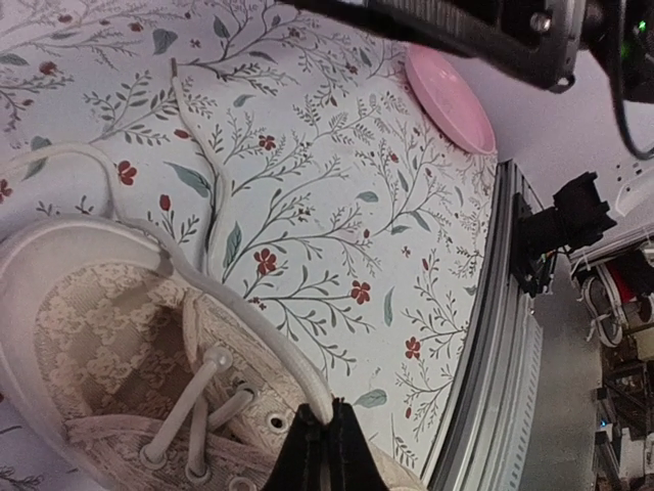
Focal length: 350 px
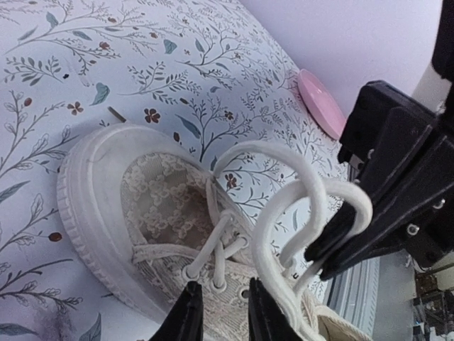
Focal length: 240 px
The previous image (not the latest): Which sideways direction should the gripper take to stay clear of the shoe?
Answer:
right
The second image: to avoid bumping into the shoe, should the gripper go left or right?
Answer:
right
